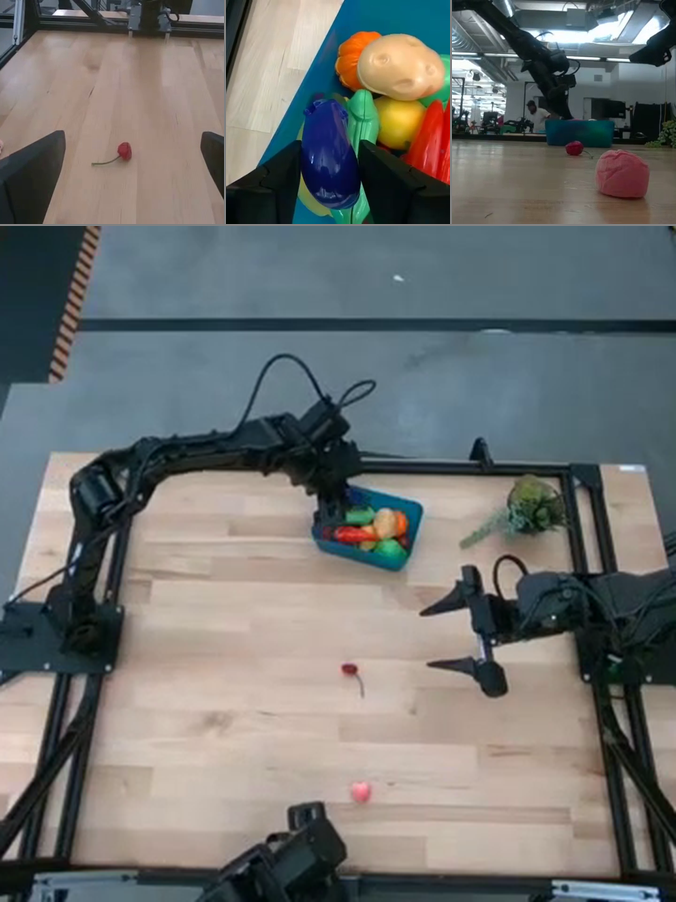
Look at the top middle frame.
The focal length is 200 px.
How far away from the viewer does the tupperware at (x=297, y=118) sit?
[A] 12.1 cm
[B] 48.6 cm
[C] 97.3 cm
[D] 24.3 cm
A
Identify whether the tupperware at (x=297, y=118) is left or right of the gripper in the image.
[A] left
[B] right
A
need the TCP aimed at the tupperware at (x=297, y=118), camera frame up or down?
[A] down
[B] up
B
